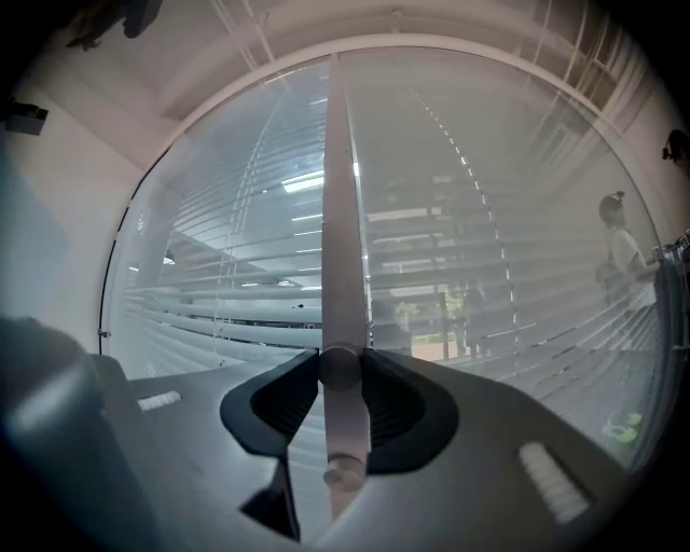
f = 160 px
1. distance from camera to the small round knob at (x=339, y=367)?
about 10.2 centimeters
2. closer to camera: the upright post at (x=336, y=215) or the spot at (x=352, y=399)?
the spot at (x=352, y=399)
3. Which one is closer to the lens, the spot at (x=203, y=335) or the spot at (x=302, y=129), in this image?
the spot at (x=203, y=335)
4. Camera-wise, the spot at (x=208, y=161) or the spot at (x=196, y=263), which is closer?
the spot at (x=196, y=263)
5. depth of the spot at (x=210, y=309)
about 19.0 centimeters
6. the depth at the spot at (x=221, y=332)?
about 17.3 centimeters
7. How far apart are the spot at (x=221, y=332) and the small round knob at (x=339, y=367) in real space, point to point?
about 16.9 centimeters
8. Estimate, in the real 3D scene, the distance from the upright post at (x=336, y=215) to the spot at (x=196, y=263).
about 26.3 centimeters
